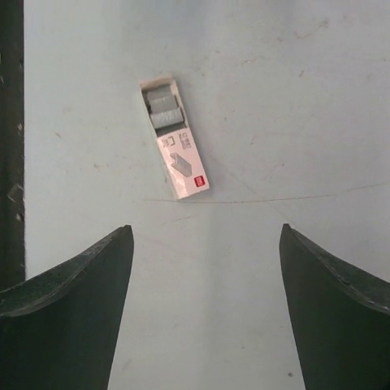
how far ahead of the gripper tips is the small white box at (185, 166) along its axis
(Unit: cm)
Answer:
The small white box at (185, 166) is 11.9 centimetres ahead.
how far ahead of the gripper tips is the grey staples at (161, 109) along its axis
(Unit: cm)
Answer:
The grey staples at (161, 109) is 16.2 centimetres ahead.
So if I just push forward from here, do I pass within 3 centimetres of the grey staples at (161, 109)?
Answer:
no
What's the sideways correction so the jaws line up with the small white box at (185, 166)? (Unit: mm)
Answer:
I'd say 18 millimetres left.
